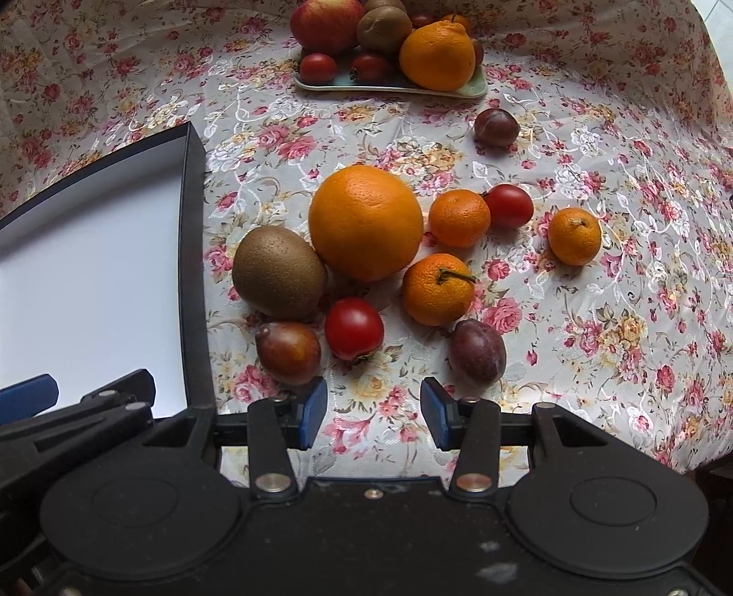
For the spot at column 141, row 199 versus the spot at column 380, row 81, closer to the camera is the spot at column 141, row 199.
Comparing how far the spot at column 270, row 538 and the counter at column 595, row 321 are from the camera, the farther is the counter at column 595, row 321.
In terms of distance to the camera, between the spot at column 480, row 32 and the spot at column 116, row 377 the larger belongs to the spot at column 480, row 32.
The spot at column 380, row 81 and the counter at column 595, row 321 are 277 millimeters apart.
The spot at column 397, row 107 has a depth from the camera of 268 millimeters.
